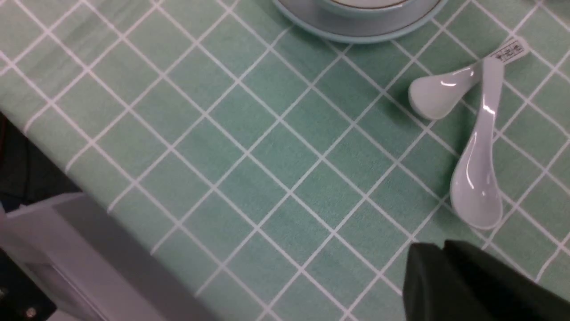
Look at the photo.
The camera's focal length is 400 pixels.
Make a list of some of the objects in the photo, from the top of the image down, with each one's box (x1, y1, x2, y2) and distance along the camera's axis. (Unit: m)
- gray saucer: [273, 0, 447, 43], 0.331 m
- white ceramic spoon: [408, 37, 529, 120], 0.327 m
- white ceramic spoon: [450, 57, 505, 230], 0.320 m

